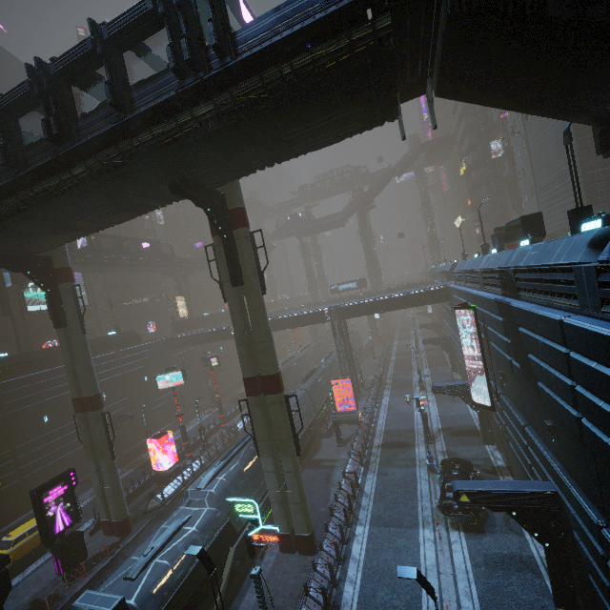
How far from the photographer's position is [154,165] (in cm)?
1198

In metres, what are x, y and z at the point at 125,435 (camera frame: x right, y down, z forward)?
(-22.03, 15.96, 37.41)

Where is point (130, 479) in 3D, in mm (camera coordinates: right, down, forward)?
(-16881, 16881, 29438)

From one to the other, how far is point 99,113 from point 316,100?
8.02 meters

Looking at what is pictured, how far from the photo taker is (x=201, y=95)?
9.84 m

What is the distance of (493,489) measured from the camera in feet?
39.6

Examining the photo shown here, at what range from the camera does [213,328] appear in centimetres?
4166

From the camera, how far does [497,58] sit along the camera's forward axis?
352 inches

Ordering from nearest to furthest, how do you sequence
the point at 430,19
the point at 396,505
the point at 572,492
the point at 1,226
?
the point at 430,19 < the point at 572,492 < the point at 1,226 < the point at 396,505

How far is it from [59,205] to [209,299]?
2462 inches

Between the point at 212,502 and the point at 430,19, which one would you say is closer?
the point at 430,19

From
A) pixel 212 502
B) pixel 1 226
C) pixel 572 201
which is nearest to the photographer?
pixel 1 226

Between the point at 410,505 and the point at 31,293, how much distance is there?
4914cm

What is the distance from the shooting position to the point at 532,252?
11.6 m

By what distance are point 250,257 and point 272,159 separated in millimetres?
4936

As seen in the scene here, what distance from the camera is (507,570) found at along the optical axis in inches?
541

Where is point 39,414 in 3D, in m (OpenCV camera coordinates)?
(-25.85, 10.63, 29.70)

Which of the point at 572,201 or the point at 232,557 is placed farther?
the point at 572,201

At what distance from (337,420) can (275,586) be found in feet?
43.8

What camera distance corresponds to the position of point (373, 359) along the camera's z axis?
55.2 meters

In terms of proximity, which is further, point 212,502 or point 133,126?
point 212,502

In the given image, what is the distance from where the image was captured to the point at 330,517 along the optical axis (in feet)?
63.0

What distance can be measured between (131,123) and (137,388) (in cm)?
3790
